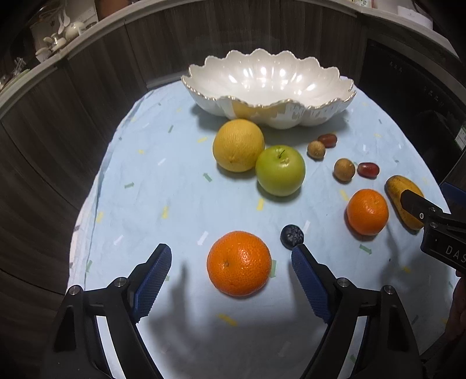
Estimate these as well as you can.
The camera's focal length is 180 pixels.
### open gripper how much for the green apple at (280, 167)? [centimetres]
4.5 centimetres

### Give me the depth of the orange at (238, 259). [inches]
4.3 inches

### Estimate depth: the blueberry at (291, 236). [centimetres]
13.9 centimetres

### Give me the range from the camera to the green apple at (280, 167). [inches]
5.8 inches

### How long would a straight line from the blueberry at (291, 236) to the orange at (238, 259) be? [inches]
2.1 inches

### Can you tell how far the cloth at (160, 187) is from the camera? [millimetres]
194 millimetres

